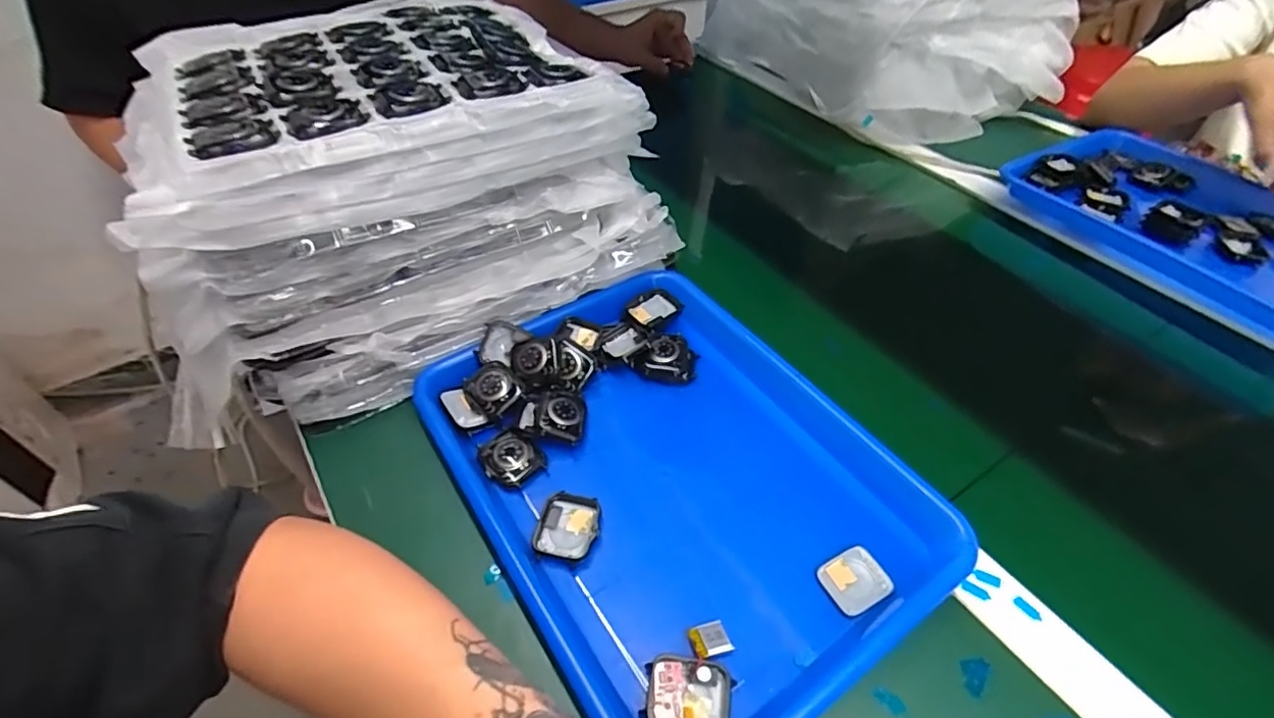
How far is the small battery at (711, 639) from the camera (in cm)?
33.3
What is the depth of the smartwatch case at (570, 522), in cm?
38.2
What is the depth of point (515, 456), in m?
0.416
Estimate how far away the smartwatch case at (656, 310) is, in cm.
52.4
